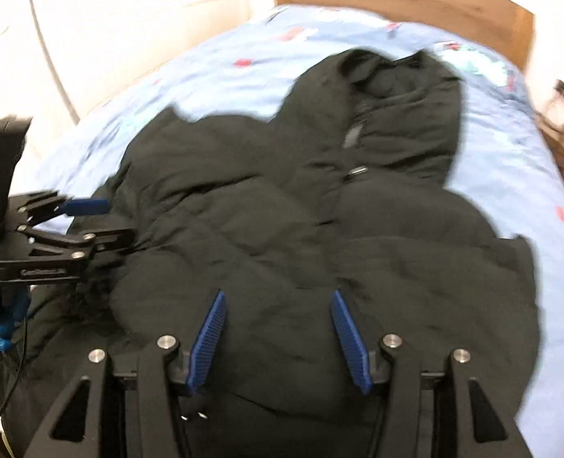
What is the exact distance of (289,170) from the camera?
26.4cm

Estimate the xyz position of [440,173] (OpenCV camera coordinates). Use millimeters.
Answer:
(205, -71, 267)

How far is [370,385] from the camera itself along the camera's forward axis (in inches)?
2.40

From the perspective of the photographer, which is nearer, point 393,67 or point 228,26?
point 393,67

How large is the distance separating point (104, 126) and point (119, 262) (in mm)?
462

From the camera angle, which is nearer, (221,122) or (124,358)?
(124,358)

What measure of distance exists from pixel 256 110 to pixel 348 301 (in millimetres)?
394

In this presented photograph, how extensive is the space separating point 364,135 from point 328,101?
0.223 feet

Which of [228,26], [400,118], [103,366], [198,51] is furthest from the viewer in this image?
[228,26]

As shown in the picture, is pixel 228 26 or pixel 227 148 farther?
pixel 228 26

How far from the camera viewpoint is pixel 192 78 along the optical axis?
541 millimetres

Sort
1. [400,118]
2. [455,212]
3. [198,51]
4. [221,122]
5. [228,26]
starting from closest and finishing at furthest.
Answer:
[455,212]
[400,118]
[221,122]
[198,51]
[228,26]

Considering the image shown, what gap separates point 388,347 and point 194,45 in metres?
1.630

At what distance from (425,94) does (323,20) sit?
793mm

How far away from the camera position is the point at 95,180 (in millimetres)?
346

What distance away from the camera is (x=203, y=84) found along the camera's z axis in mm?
510

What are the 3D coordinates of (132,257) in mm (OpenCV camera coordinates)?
(-117, 22, 169)

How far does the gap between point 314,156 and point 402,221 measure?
0.123 m

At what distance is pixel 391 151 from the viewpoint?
264 millimetres

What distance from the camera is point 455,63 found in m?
0.602

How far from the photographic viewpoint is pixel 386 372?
6.4 cm

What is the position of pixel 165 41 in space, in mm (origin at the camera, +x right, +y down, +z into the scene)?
(-618, -995, 930)

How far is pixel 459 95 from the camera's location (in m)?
0.274
